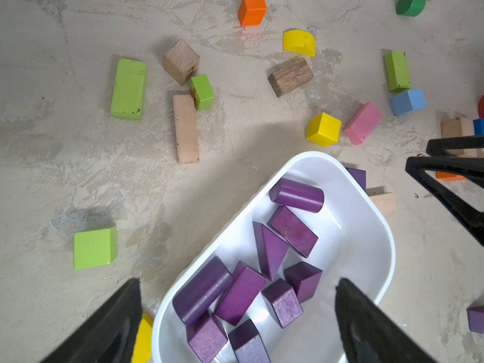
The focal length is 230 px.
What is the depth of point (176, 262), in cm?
24.5
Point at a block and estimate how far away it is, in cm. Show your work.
Position in the image: (127, 101)
Edge pixels: (125, 117), (132, 60)
Size in the image = sqrt((132 - 125)**2 + (117 - 60)**2) = 57 px
Actual size ~ 6.2 cm
Depth = focal length * actual size / size in the image = 230 * 6.2 / 57 = 25.0 cm
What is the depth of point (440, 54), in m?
0.414
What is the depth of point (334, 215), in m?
0.299
